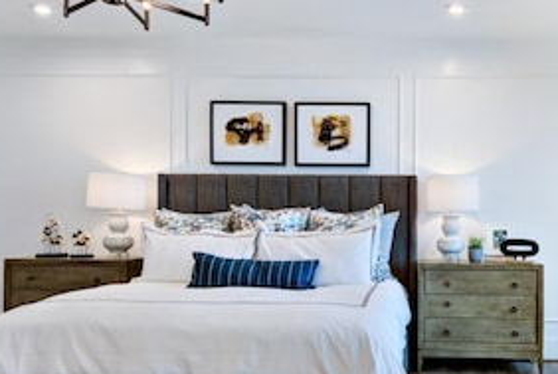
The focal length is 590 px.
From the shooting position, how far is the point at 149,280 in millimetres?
4054

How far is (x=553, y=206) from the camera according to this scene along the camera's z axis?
4353 mm

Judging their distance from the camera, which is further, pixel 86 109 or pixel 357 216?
pixel 86 109

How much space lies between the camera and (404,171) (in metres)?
4.66

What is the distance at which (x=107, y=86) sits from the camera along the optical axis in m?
5.27

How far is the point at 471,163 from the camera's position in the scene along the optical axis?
455 cm

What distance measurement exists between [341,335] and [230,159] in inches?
109

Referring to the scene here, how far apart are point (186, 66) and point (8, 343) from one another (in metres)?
2.87

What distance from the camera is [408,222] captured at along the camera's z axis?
4494mm

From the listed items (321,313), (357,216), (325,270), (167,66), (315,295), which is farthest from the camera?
(167,66)

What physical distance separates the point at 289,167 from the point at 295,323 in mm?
2491

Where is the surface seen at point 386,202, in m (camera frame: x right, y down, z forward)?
(0.85, 0.12, 4.54)

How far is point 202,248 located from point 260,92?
155 cm

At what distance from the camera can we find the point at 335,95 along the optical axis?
4.83 metres

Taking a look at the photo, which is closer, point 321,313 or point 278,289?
point 321,313

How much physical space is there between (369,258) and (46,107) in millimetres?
3067

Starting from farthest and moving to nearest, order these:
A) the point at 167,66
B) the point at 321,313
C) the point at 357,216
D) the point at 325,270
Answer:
the point at 167,66, the point at 357,216, the point at 325,270, the point at 321,313

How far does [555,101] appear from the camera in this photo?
439 centimetres

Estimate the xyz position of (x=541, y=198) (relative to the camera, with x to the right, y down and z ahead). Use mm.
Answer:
(2069, 87, 4386)

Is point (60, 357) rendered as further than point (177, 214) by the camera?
No

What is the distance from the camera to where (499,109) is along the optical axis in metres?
4.50

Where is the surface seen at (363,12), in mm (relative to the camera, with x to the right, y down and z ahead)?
(607, -1213, 4190)

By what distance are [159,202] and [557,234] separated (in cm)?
314
